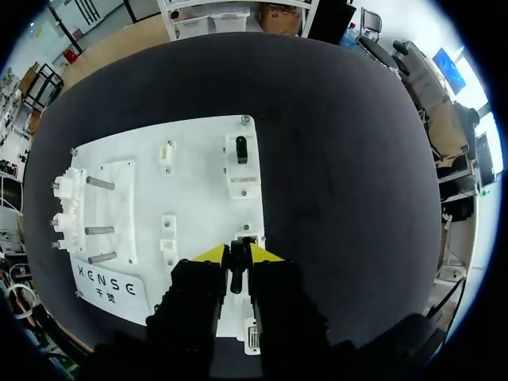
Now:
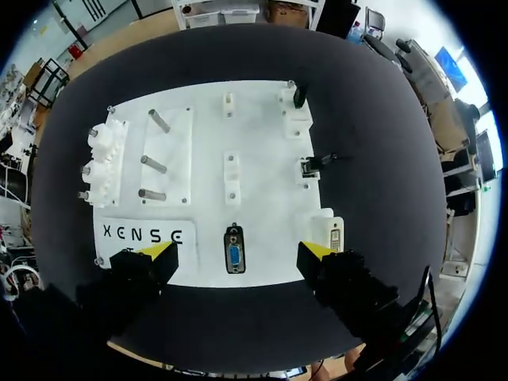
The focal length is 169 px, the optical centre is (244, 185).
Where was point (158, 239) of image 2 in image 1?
[117, 287]
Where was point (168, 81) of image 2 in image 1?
[121, 120]
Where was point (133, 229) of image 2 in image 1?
[98, 275]
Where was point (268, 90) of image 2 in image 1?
[216, 131]
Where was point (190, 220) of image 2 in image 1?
[139, 277]
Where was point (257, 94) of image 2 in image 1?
[202, 138]
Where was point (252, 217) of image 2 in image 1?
hidden
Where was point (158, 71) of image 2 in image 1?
[115, 107]
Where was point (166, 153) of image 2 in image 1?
[112, 212]
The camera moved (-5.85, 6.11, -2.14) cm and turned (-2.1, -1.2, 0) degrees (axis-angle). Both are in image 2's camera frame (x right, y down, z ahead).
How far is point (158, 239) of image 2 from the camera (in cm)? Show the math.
Same point in image 1: (117, 287)
Lens distortion: too large to triangulate
Estimated depth ≈ 16.0 cm
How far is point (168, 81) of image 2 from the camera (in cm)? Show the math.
Same point in image 1: (121, 120)
Lens distortion: too large to triangulate
Estimated depth ≈ 20.7 cm
